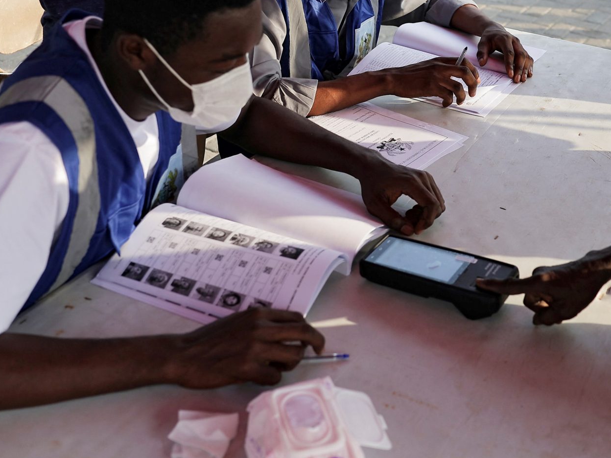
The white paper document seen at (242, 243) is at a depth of 1.53 metres.
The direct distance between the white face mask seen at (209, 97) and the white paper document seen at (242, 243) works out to 0.20 metres.
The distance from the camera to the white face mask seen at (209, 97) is 1.49 metres.
